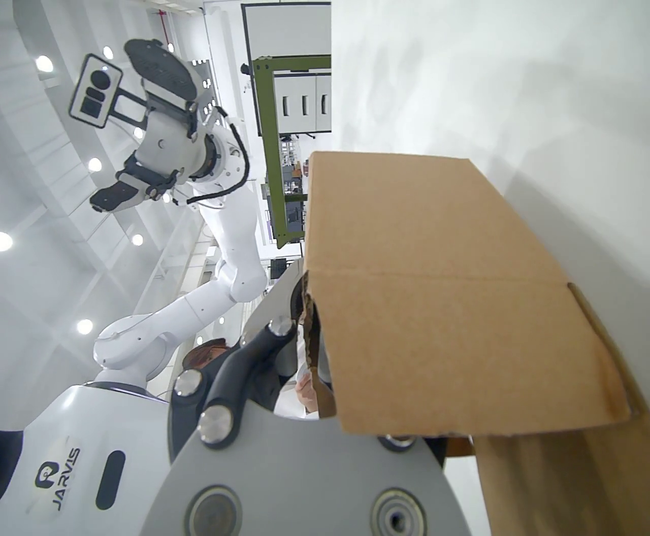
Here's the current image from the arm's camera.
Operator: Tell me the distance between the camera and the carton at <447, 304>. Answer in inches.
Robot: 2.6 inches
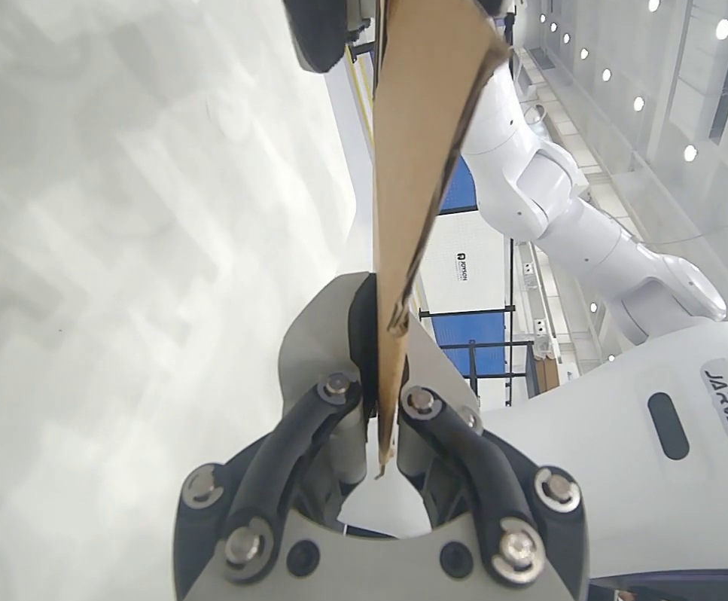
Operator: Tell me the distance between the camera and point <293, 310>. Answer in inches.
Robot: 18.0 inches
